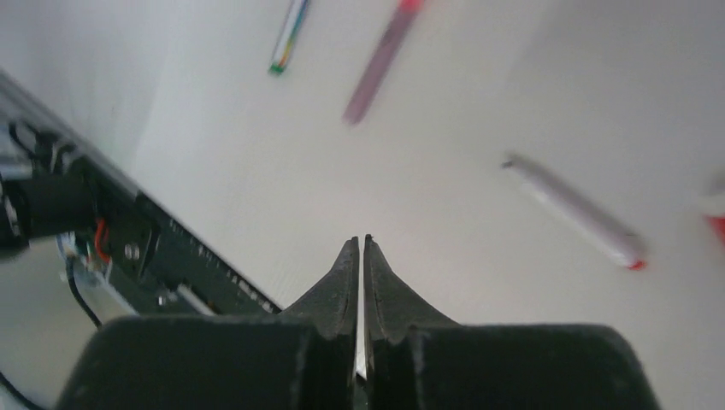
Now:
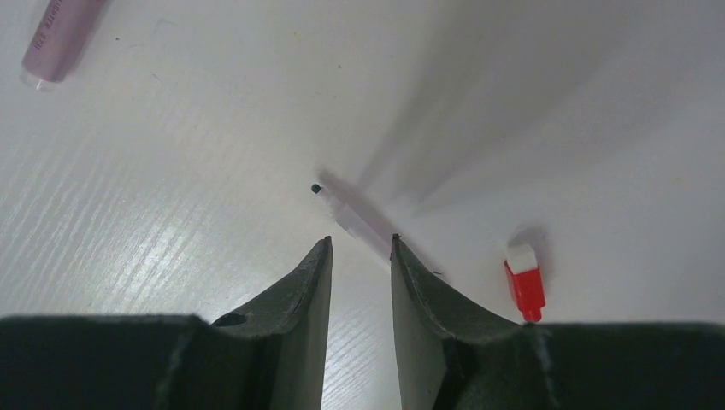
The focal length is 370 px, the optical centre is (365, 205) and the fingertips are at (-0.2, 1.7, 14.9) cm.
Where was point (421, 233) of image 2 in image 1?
[603, 192]
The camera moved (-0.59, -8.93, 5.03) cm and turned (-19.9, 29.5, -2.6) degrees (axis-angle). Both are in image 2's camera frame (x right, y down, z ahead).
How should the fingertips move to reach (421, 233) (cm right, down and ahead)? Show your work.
Same point in image 1: (603, 192)
Lens distortion: small
With the camera's turn undone = (603, 192) rotated by (19.9, -29.5, 2.6) degrees = (395, 73)
Disparity in y = 73 - 233 = -160 px
Pixels from centre = 73 - 205 = -132 px
Depth = (focal length · move down - pixels from centre · move ahead) / disparity = (370 · (-8.93) - (-132) · 5.03) / (-160) = (-3304.1 - (-663.96)) / (-160) = -2640.14 / (-160) = 16.5 cm
Right of the camera = (x - centre x) · depth / focal length = (421 - 365) · 16.5 / 370 = 2.5 cm
Down from the camera = (y - centre y) · depth / focal length = (233 - 205) · 16.5 / 370 = 1.2 cm
Offset = (right, down, depth) - fingertips = (2.5, 1.2, 16.5) - (-0.2, 1.7, 14.9) = (2.7, -0.5, 1.6) cm
Between the fingers? maybe
